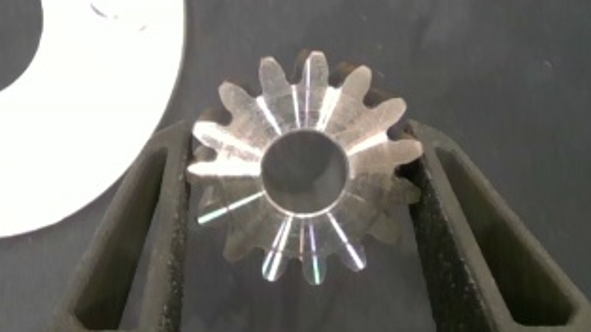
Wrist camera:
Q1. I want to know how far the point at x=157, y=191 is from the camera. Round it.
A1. 0.10 meters.

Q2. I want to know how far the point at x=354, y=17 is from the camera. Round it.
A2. 0.19 meters.

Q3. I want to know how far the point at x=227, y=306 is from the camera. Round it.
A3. 0.20 meters.

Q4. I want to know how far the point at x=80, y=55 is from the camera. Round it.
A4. 0.19 meters.

